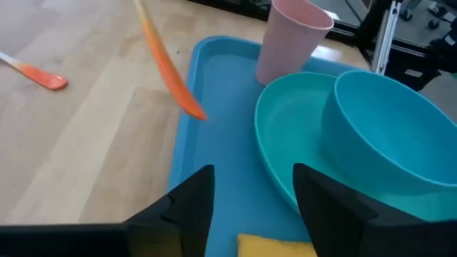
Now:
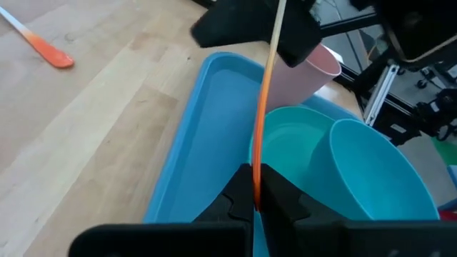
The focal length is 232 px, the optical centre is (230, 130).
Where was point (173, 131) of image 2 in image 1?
[176, 125]
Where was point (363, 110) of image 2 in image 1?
[370, 63]
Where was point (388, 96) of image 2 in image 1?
[395, 42]
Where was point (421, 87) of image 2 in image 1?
[434, 27]
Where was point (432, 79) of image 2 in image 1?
[444, 16]
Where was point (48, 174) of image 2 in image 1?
[64, 189]
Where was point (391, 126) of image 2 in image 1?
[405, 72]
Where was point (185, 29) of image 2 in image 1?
[169, 25]
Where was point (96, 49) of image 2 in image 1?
[85, 64]
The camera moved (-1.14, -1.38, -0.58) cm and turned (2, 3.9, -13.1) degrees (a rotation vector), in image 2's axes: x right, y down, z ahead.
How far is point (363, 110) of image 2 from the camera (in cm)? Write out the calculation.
Same point in image 1: (370, 63)
Lens distortion: small
Without the rotation = (370, 63) rotated by (-2, -3.9, 13.1) degrees = (358, 104)
Parallax in y = 104 − 110 = -6 px, too small to triangulate
Depth ≈ 53.1 cm
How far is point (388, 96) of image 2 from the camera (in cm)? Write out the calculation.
Same point in image 1: (395, 42)
Lens distortion: small
Without the rotation = (395, 42) rotated by (-2, -3.9, 13.1) degrees = (385, 90)
Parallax in y = 90 − 96 = -6 px, too small to triangulate
Depth ≈ 60.7 cm
